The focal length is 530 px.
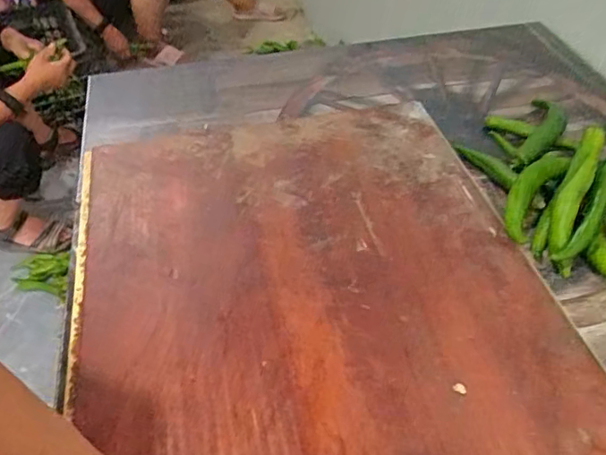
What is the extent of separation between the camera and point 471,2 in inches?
34.02

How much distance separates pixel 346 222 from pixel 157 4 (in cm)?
151.2

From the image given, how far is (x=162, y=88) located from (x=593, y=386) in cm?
60.9

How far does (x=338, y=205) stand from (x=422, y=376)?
0.665ft

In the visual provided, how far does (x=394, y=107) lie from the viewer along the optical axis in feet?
2.205

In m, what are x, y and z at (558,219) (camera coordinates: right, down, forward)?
(0.246, -0.007, 0.496)

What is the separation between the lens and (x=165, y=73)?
732mm

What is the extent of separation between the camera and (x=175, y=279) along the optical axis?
470mm

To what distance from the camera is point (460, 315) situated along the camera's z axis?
449 mm

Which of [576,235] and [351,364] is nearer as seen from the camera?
[351,364]

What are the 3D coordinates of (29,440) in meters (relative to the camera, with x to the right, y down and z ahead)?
(-0.130, 0.101, 0.256)

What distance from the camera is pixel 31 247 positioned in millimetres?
1453

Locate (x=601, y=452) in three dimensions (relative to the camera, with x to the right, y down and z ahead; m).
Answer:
(0.211, 0.159, 0.361)

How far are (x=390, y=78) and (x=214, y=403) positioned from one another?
0.533 meters

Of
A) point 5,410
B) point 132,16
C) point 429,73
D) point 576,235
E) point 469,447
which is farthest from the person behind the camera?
point 132,16

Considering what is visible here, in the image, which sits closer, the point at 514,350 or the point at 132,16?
the point at 514,350

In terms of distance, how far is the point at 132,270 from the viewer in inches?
18.88

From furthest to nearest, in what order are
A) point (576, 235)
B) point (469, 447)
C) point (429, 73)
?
point (429, 73), point (576, 235), point (469, 447)

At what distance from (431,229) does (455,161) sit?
0.122 meters

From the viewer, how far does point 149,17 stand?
1780mm

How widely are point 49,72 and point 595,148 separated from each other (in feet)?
3.756

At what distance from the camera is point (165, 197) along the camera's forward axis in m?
0.545
